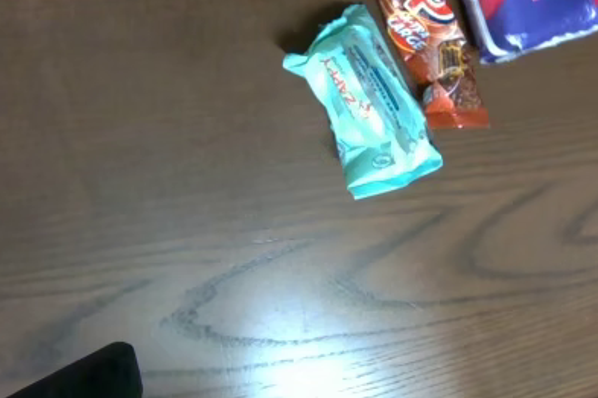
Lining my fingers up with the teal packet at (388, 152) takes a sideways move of 0.011 m to the right.
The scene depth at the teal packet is 0.314 m.
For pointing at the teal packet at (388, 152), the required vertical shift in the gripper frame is down.
